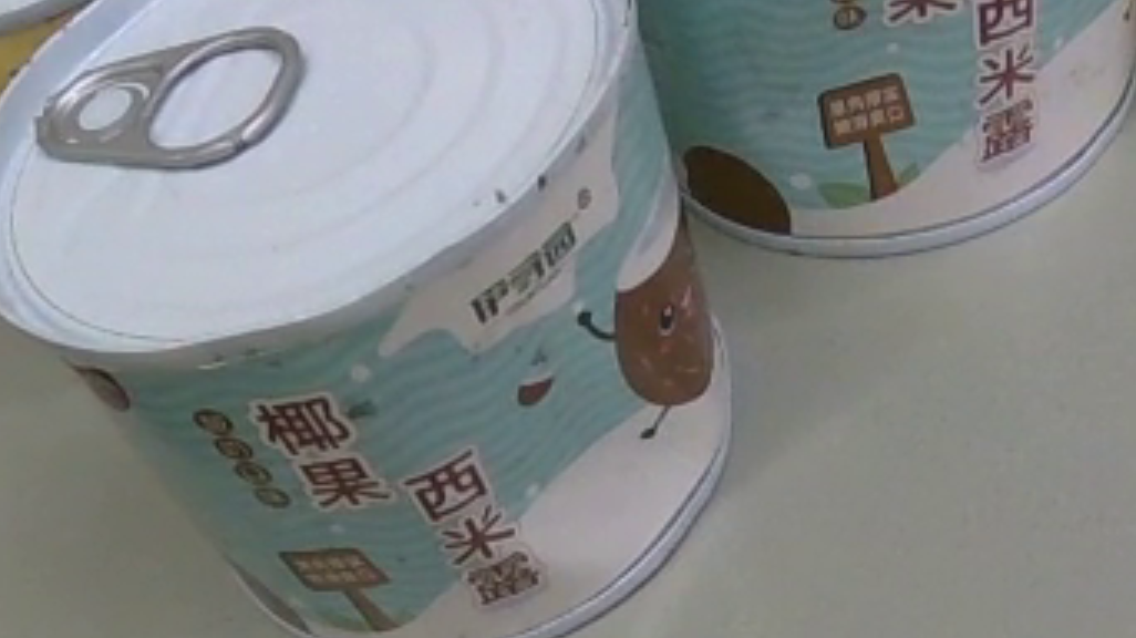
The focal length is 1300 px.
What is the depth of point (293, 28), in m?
0.14
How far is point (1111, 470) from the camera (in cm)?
15.1
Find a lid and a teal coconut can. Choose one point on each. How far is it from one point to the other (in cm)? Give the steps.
Lid: pixel (380, 51), depth ~ 13.8 cm
Teal coconut can: pixel (327, 194), depth ~ 12.6 cm
Difference across the image ~ 1.8 cm
Depth difference = 13.8 - 12.6 = 1.2 cm
Total distance = sqrt(difference across the image**2 + depth difference**2) = sqrt(1.8**2 + 1.2**2) = 2.2 cm
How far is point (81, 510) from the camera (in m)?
0.19
